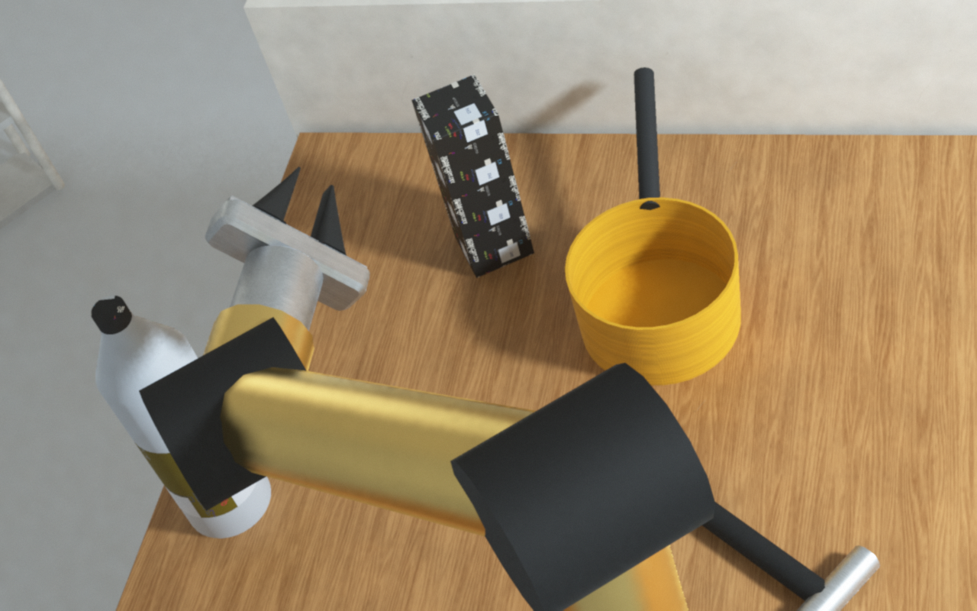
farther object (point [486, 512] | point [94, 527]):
point [94, 527]
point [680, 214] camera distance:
1.5 metres
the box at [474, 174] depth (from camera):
1.5 metres
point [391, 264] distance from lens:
1.6 metres
